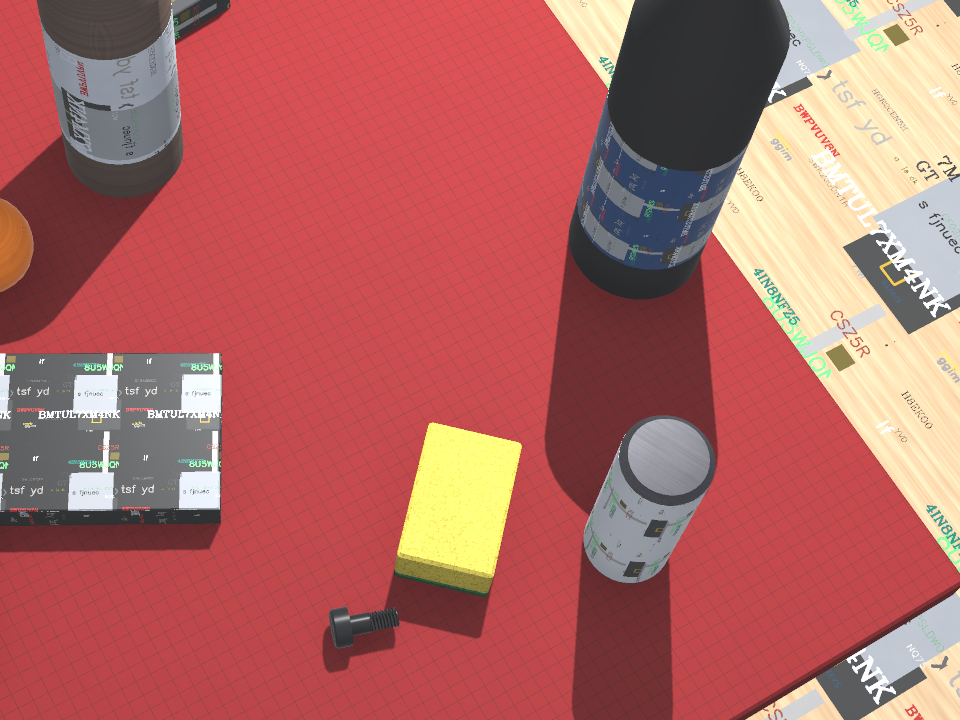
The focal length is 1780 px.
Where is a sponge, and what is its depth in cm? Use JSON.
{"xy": [457, 510], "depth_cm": 104.2}
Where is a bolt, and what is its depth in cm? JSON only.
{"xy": [359, 624], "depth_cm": 102.5}
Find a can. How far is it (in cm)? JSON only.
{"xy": [648, 498], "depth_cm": 95.5}
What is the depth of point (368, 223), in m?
1.16
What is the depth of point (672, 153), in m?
1.01
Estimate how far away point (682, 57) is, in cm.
94.4
